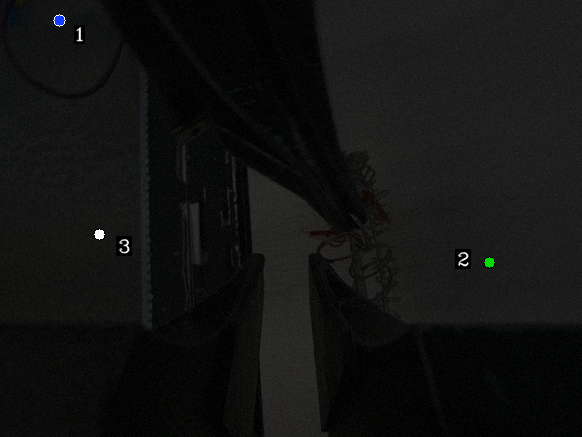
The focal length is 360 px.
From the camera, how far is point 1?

~52.2 cm.

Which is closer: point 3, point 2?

Point 2.

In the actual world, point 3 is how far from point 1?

~34.1 cm.

